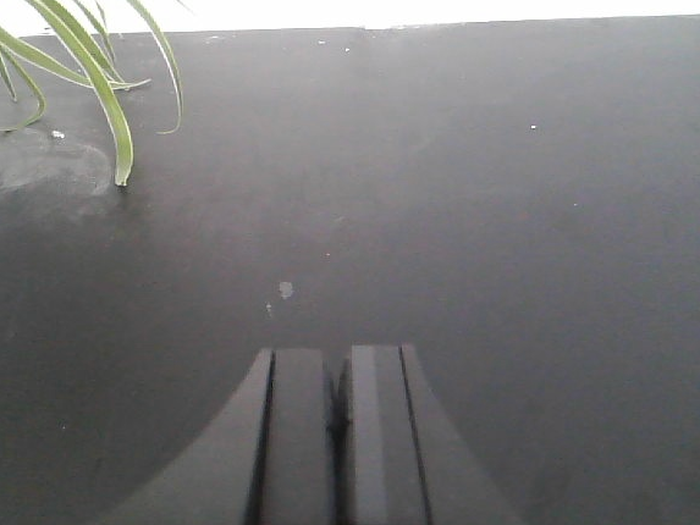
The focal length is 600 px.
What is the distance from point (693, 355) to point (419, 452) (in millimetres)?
264

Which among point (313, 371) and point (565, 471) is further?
point (565, 471)

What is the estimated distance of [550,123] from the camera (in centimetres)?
51.2

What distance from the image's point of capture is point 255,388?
0.339ft

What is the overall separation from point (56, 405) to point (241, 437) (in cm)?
23.2

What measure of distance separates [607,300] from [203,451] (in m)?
0.294

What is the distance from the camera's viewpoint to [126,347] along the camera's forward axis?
31.2 centimetres

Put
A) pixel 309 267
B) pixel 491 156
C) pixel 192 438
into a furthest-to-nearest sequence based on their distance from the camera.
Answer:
1. pixel 491 156
2. pixel 309 267
3. pixel 192 438

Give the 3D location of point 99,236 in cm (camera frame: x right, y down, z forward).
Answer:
(-16.4, -1.7, 39.3)

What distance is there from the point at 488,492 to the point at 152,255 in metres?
0.331

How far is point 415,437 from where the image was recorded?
9.1cm

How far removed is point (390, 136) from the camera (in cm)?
50.1

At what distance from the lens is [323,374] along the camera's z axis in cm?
10.8

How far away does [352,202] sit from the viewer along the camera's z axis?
42.1cm

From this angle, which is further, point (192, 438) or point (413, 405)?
point (192, 438)

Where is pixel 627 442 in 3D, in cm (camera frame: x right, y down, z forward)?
(11.6, 7.6, 26.2)

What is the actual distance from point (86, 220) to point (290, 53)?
1.150 feet

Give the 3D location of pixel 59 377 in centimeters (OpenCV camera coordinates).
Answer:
(-14.2, 5.6, 29.6)

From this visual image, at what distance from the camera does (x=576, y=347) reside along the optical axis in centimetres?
30.6

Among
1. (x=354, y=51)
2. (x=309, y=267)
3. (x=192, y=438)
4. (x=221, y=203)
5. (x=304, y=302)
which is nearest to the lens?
(x=192, y=438)

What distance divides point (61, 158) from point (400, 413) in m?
0.466

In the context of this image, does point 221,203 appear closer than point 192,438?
No

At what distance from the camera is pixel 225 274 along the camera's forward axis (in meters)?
0.360
